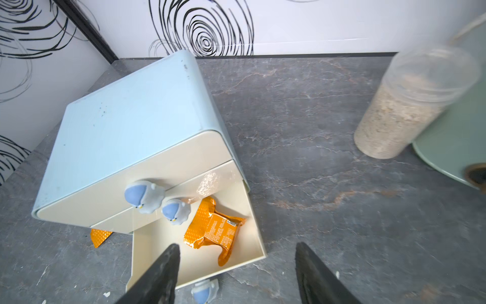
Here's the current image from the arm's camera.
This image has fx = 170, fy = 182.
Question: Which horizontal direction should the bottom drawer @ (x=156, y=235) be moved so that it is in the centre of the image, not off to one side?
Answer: Right

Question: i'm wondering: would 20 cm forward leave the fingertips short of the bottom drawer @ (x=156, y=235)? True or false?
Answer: False

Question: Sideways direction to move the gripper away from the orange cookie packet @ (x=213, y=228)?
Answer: Right

